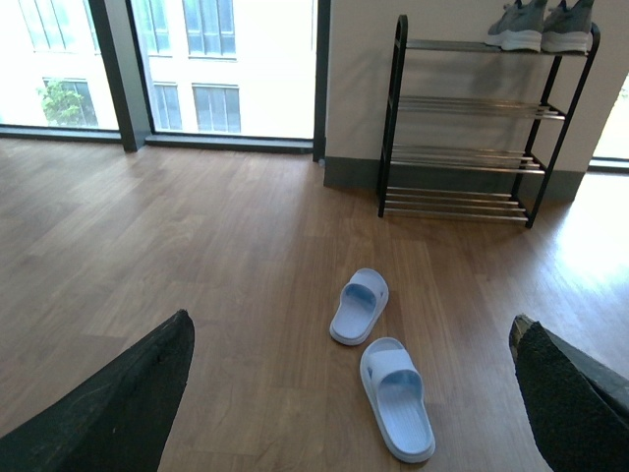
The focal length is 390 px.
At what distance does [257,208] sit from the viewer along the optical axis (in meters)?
1.269

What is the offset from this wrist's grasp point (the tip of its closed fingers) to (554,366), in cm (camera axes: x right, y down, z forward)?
(4.1, 0.5, -2.0)

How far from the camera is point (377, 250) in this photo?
1.066m

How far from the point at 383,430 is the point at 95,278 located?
746mm

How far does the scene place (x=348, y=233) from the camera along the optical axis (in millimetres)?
1136

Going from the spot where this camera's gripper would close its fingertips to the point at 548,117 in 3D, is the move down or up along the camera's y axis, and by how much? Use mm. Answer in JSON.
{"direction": "up", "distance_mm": 397}

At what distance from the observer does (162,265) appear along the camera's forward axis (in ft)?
3.259

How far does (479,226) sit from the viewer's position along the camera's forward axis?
1184 millimetres

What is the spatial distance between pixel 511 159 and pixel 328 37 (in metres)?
0.778

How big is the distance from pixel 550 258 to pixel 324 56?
1.037 m

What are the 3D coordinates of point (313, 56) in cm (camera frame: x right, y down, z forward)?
(-0.5, -81.9, 173.3)

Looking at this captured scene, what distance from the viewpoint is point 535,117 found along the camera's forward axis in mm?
1198

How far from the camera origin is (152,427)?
0.081m

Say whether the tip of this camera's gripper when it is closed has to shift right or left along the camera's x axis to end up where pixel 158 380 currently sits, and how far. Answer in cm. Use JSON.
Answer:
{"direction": "left", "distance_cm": 4.2}

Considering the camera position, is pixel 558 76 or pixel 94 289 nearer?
pixel 94 289

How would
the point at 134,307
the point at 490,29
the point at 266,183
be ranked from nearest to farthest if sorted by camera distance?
the point at 134,307 → the point at 490,29 → the point at 266,183

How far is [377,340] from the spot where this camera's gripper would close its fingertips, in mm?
685

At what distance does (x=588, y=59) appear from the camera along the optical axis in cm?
103.9

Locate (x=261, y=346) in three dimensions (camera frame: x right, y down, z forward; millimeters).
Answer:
(-103, 207, 771)

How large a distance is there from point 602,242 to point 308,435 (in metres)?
1.029

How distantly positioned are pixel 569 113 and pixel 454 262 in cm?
57.3

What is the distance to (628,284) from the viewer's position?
3.184ft

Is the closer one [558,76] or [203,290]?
[203,290]

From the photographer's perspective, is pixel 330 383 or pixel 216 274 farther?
pixel 216 274

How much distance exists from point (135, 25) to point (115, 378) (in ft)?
6.522

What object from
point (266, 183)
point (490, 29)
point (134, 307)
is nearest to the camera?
point (134, 307)

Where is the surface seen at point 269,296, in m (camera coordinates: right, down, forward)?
(-0.101, 0.125, 0.894)
